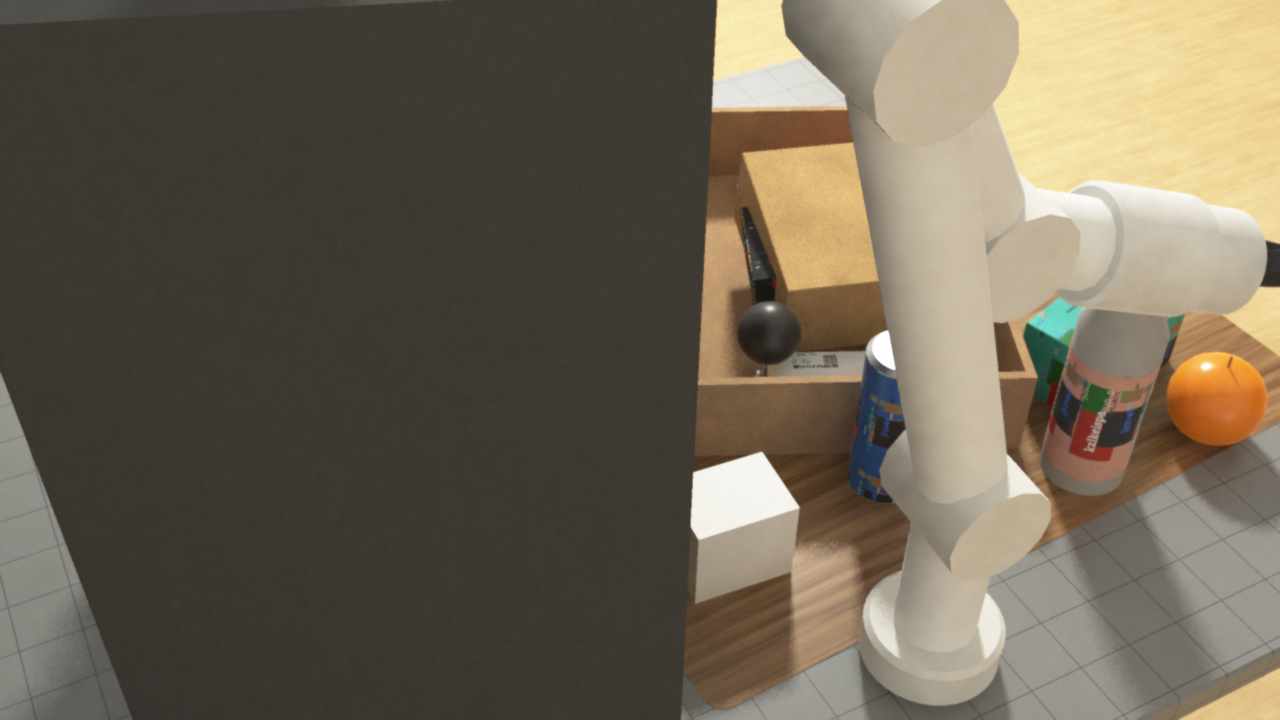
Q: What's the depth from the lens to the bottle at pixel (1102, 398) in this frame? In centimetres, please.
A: 104.2 cm.
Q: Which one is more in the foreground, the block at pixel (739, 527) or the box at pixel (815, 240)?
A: The block.
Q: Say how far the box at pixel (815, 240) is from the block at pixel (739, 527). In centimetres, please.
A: 28.3 cm.
